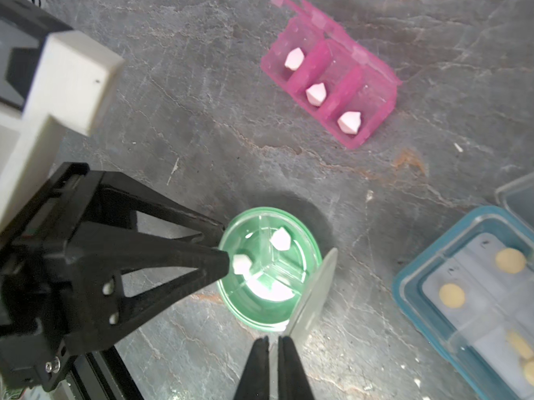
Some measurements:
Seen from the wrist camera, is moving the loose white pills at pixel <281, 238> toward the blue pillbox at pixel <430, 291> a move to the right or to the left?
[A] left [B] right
[B]
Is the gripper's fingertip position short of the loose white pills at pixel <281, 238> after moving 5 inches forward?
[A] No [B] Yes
[A]
